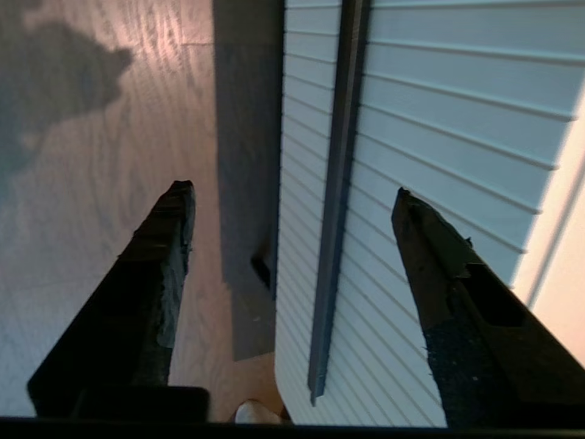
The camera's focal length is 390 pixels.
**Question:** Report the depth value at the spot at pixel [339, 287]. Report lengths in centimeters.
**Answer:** About 37.6 centimeters from the camera.

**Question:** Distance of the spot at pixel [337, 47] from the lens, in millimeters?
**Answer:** I'd estimate 296 millimeters.

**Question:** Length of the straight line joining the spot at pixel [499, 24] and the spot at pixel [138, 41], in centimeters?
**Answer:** It comes to 40.0 centimeters.

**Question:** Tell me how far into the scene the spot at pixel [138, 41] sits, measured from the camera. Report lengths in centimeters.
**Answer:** Its depth is about 45.3 centimeters.

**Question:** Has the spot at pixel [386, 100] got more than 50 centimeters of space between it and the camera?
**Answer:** Nope

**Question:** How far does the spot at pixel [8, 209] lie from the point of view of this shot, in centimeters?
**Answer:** Close to 46.8 centimeters.

